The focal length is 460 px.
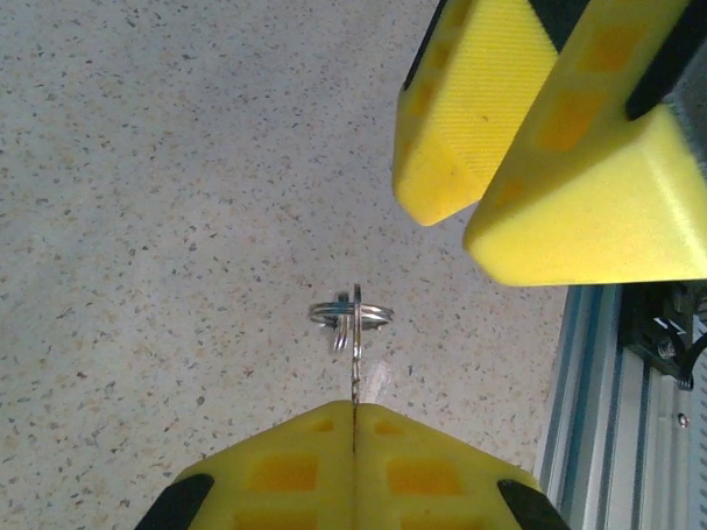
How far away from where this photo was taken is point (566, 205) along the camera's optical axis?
7.1 centimetres

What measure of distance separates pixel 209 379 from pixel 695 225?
18.6 cm

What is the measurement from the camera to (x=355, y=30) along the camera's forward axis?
0.31 m

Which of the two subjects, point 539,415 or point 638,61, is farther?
point 539,415

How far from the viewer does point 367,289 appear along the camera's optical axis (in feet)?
0.83

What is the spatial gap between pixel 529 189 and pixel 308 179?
19.4cm

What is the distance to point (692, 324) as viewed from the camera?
0.35m

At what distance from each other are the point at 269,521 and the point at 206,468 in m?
0.01

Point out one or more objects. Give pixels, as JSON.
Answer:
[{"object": "key", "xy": [355, 359]}]

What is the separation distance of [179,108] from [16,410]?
157 mm

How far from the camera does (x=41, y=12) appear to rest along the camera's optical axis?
217 mm

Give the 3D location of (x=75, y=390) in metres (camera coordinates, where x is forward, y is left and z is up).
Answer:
(0.177, 0.111, -0.050)

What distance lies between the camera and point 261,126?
0.833 ft

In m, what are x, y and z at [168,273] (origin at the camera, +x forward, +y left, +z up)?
(0.207, 0.085, -0.004)

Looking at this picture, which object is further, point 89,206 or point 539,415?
point 539,415

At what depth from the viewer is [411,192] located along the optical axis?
118 millimetres

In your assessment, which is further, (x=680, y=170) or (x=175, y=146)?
(x=175, y=146)

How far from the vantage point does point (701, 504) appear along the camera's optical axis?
1.045 feet
